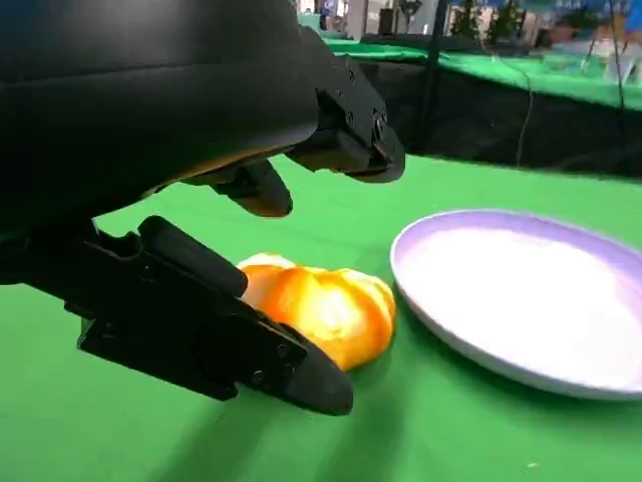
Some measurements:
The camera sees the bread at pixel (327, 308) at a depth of 18.7 cm.
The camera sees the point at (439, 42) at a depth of 87.9 cm.
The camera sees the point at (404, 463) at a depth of 16.9 cm.
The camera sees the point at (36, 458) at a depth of 16.4 cm.
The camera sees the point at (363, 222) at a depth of 38.3 cm.
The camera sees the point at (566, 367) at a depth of 21.5 cm.
